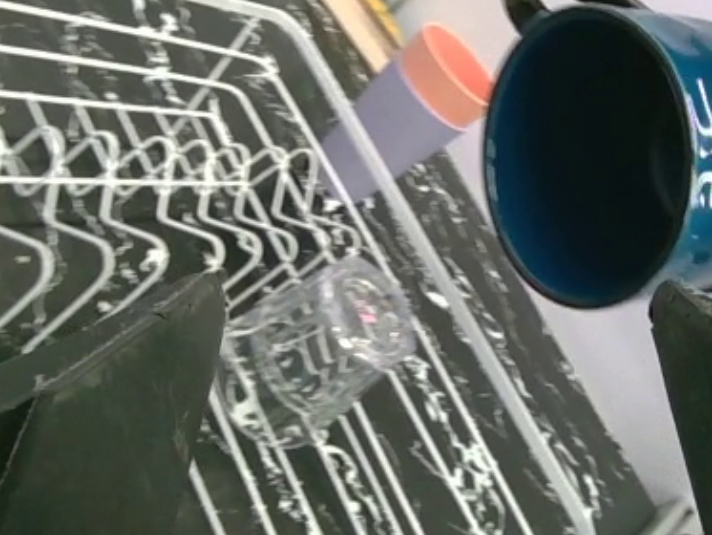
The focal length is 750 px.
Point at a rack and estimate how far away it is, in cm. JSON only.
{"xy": [54, 163], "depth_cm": 43.9}
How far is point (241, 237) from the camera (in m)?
0.53
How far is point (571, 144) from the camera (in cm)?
26.1
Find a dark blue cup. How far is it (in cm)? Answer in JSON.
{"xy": [640, 125], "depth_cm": 26.6}
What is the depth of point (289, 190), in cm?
60.7
